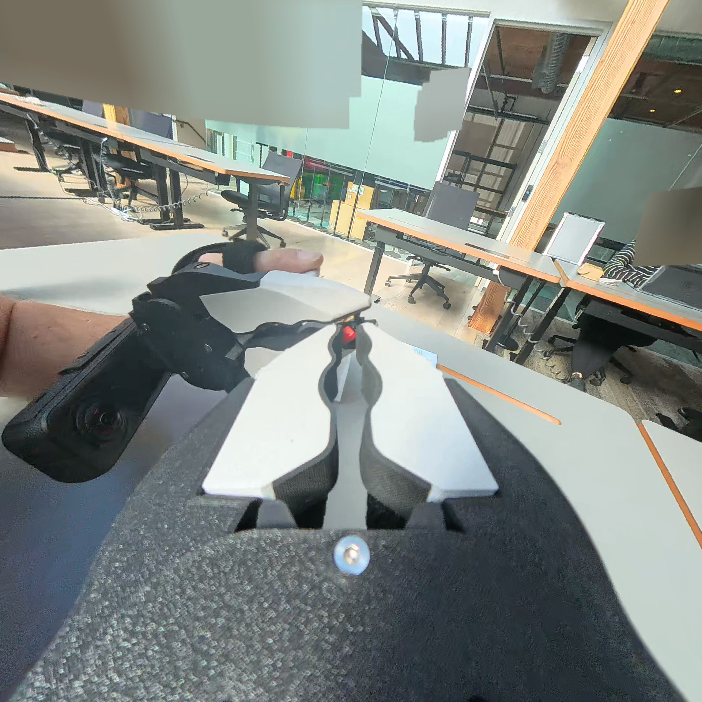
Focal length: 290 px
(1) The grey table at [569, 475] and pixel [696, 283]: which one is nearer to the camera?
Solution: grey table at [569, 475]
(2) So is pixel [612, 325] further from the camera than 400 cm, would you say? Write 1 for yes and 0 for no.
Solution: 0
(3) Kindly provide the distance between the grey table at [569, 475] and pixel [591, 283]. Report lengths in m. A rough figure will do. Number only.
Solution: 1.56
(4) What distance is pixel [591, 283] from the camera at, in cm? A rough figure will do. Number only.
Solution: 154
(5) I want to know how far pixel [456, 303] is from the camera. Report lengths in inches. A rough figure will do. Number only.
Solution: 124
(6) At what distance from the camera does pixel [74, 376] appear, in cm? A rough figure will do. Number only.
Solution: 15
